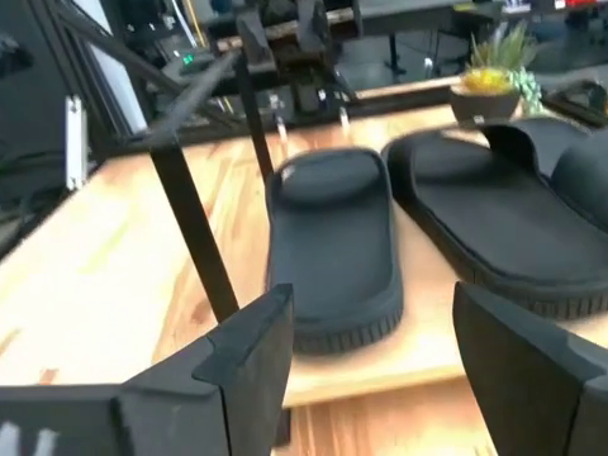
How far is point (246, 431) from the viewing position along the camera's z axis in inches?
2.69

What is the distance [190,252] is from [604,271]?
0.655 ft

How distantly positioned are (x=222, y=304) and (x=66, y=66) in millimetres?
640

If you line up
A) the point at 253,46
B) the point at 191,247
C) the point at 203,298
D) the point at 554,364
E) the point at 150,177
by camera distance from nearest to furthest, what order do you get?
the point at 554,364 → the point at 191,247 → the point at 203,298 → the point at 253,46 → the point at 150,177

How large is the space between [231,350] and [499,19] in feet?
8.481

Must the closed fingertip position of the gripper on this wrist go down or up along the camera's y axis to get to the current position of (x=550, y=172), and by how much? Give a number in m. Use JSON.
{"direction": "up", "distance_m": 0.059}

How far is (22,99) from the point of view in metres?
0.782

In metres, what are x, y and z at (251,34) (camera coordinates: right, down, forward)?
(-0.062, -0.233, 0.499)

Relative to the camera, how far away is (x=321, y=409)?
0.810 feet

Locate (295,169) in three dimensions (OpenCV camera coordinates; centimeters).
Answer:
(-0.6, -5.1, 35.8)

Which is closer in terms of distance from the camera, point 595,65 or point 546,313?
point 546,313

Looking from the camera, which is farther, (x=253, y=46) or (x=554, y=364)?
(x=253, y=46)

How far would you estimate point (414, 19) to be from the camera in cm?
95.2

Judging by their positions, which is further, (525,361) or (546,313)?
(546,313)

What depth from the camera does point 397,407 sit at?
0.237 m

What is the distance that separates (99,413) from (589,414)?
0.199 feet

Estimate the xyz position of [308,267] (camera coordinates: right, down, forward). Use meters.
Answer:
(0.003, 0.025, 0.262)

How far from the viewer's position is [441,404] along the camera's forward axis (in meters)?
0.233

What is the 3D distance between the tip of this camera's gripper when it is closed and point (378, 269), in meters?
0.143

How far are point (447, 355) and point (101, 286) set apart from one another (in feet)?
1.070

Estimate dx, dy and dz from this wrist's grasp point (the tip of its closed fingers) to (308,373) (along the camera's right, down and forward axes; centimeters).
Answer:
(-1.8, 5.8, 10.9)

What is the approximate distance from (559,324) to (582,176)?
103 millimetres

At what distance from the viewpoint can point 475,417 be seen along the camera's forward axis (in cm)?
22.3

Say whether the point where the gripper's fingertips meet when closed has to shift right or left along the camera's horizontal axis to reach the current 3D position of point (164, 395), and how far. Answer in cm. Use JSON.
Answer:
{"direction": "left", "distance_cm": 3.5}

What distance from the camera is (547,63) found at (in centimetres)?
345.8

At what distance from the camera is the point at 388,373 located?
0.208 metres

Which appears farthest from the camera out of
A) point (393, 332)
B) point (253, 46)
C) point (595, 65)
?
point (595, 65)
